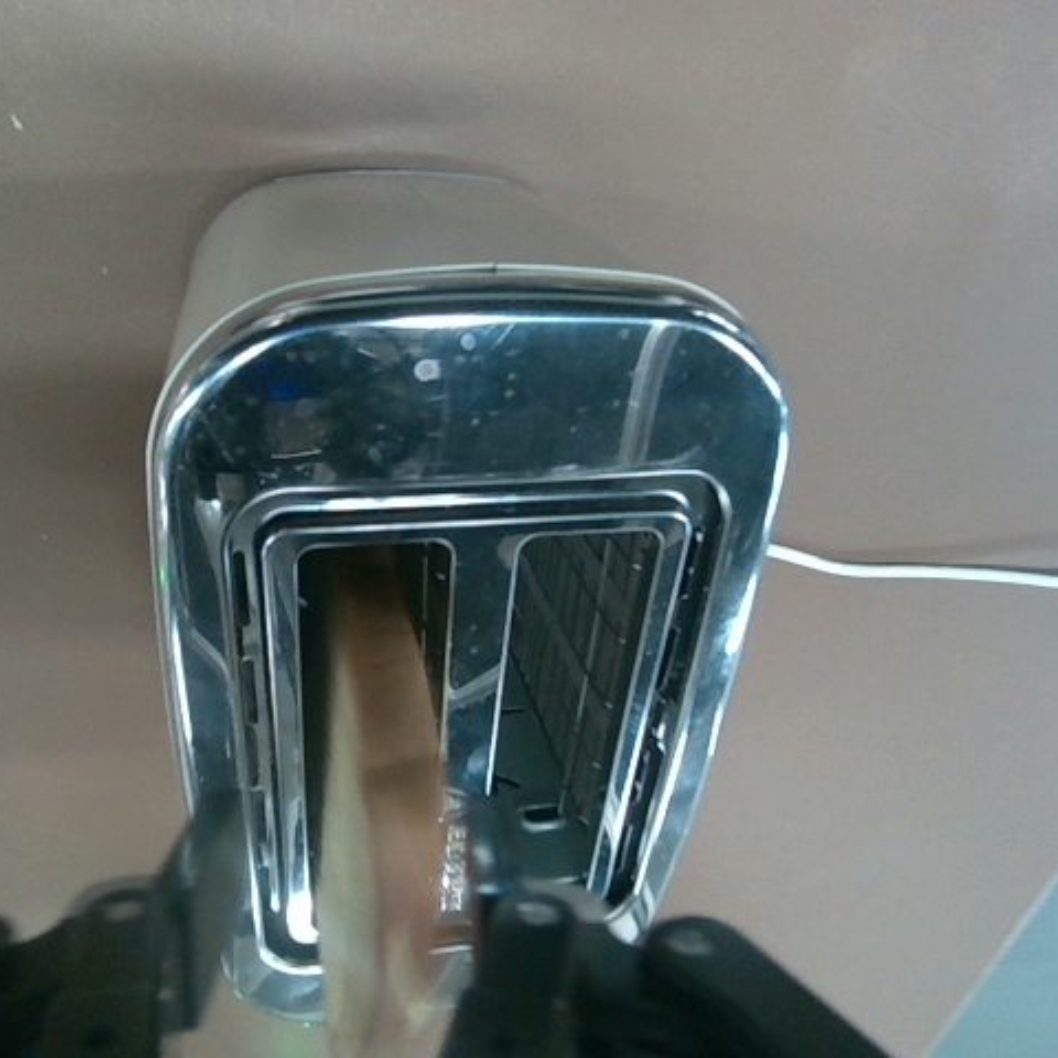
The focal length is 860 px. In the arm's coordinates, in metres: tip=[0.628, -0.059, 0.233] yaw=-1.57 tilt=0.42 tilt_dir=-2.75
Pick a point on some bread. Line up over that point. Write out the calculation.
Bread: at (366, 748)
Where the gripper would land: (359, 843)
Offset right in the image ~ 0.002 m
Offset up in the image ~ 0.025 m
Image right, in the arm's axes = (cos(yaw), sin(yaw)) = (cos(-1.57), sin(-1.57)) = (0.001, -1.000)
Image up, in the arm's axes = (-sin(yaw), cos(yaw)) = (1.000, 0.001)
Move = offset right * image right + offset up * image up = 0.002 * (0.001, -1.000) + 0.025 * (1.000, 0.001) = (0.025, -0.002) m
New position = tip + move = (0.628, -0.059) + (0.025, -0.002) = (0.653, -0.061) m
Distance to move = sqrt(0.025**2 + (-0.002)**2) = 0.025 m
Lined up before moving (within 0.02 m)? 0.025 >= 0.02, so no
